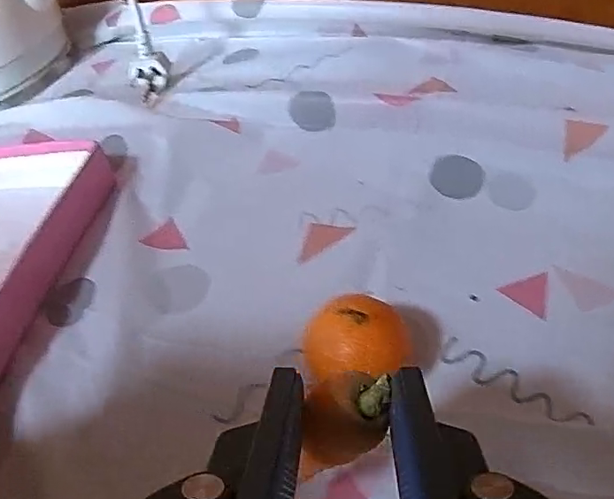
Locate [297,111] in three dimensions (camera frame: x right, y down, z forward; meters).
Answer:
(-0.006, -0.087, 0.338)

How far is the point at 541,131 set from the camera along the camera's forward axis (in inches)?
11.30

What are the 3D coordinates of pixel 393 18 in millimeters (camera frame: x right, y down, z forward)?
(68, -187, 408)

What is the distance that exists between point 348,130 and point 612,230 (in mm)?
168

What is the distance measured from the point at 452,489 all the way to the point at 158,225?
24.4cm

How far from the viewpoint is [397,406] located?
0.108 meters

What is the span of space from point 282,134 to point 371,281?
0.432ft

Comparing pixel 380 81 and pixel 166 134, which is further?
pixel 380 81

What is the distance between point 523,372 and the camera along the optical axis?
206mm

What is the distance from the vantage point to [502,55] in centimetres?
37.1

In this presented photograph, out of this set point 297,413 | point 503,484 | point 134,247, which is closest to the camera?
point 503,484

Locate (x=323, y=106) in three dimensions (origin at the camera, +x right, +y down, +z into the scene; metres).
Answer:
(0.010, -0.088, 0.330)

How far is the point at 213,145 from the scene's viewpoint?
33.1cm

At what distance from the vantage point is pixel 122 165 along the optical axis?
32.4 centimetres

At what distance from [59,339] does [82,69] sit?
0.324 metres

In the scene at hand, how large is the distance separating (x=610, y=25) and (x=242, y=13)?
310 mm

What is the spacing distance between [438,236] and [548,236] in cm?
5.7

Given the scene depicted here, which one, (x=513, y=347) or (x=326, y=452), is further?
(x=513, y=347)

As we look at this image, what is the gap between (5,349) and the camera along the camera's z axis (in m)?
0.227

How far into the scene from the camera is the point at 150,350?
23.3 centimetres

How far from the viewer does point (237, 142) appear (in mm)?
334

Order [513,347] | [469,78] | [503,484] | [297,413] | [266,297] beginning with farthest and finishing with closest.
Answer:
[469,78], [266,297], [513,347], [297,413], [503,484]
